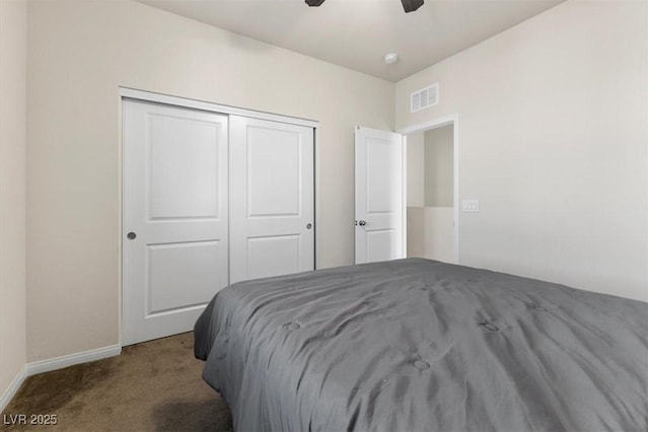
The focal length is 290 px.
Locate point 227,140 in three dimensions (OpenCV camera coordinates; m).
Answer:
(-0.92, -0.73, 2.80)

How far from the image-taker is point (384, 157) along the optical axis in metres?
3.63

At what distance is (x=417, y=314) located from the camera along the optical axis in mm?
1096

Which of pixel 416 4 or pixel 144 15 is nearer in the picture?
pixel 416 4

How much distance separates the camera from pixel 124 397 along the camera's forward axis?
5.68ft

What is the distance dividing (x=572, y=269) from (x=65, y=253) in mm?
3821

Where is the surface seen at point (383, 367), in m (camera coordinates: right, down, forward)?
(0.15, 0.39, 0.74)

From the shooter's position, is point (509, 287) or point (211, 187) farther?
point (211, 187)

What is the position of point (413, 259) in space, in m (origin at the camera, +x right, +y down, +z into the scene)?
(0.70, 0.34, 2.27)

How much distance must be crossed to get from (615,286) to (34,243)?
4.08 m

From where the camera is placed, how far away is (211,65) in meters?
2.66

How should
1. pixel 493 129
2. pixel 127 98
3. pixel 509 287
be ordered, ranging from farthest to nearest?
pixel 493 129 > pixel 127 98 > pixel 509 287

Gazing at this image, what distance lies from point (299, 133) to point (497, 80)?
2.00 metres

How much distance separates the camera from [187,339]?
2502 mm

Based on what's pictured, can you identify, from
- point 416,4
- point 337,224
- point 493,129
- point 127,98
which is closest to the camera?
point 416,4

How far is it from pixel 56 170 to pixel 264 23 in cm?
203

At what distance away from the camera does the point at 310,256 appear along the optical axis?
327 centimetres

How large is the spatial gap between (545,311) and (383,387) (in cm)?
86

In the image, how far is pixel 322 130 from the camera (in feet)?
10.9

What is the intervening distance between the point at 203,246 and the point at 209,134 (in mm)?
1048

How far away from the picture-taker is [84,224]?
217cm

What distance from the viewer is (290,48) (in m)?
3.01

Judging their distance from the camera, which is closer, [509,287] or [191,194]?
[509,287]
